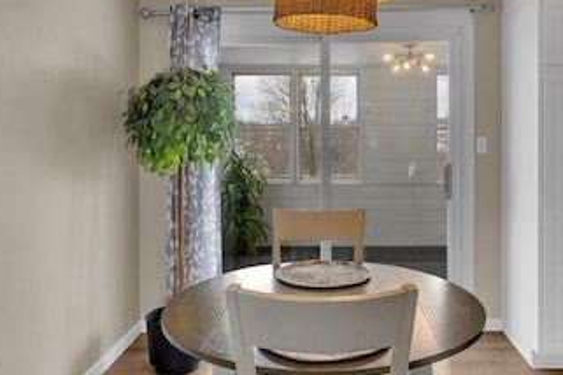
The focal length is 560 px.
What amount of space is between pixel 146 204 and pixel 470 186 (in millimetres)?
2217

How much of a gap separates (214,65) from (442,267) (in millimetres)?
2133

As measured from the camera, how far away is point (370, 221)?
13.3ft

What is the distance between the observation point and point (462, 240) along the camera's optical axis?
3834mm

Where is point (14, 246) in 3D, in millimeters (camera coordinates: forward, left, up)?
(2448, 1095, -233)

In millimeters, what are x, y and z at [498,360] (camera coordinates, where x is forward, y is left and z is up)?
(3346, -1296, -1017)

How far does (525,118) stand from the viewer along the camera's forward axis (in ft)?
10.6

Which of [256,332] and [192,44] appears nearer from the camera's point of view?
[256,332]

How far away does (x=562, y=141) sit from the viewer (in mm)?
3035

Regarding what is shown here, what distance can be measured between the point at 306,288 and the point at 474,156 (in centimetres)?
221

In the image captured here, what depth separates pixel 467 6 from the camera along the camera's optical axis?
141 inches

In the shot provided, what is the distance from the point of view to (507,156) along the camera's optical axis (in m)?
3.59

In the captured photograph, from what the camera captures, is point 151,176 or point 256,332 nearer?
point 256,332

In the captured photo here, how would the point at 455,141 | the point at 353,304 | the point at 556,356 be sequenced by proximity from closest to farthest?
the point at 353,304, the point at 556,356, the point at 455,141

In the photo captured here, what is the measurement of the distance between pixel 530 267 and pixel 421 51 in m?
1.60

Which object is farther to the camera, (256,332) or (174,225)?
(174,225)

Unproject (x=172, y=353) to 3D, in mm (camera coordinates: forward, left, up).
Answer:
(3246, 587, -899)

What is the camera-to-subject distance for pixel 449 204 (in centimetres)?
387

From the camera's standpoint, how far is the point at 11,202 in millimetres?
2407

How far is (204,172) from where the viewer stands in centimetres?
373

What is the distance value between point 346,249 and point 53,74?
7.49 ft

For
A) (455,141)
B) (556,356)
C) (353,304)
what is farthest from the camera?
(455,141)

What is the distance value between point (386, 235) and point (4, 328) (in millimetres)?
2508
